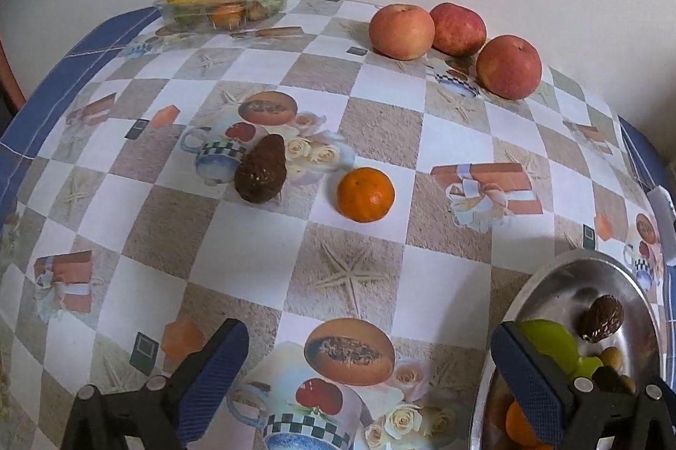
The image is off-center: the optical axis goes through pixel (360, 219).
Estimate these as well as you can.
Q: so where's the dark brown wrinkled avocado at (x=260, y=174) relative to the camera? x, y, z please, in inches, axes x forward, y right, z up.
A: (6.6, -2.6, 1.5)
